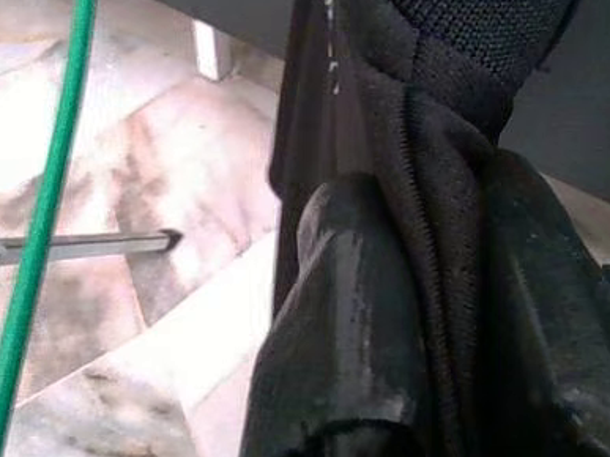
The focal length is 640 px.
[request] How far into the scene is the spot at pixel [235, 139], counting from the camera in cm?
[reply] 103.9 cm
[request] Can you tell how far the spot at pixel [461, 252] is from the camera in cm?
[reply] 6.7 cm
[request] how far away is the spot at pixel [22, 178] from the camera in this shot
[cm]
[reply] 98.8 cm
[request] Which one is farther, camera-wise: the spot at pixel [423, 175] or the spot at pixel [219, 95]?
[reply] The spot at pixel [219, 95]
[request] What's the camera's distance to the spot at pixel [207, 139] in cm?
[reply] 103.8 cm
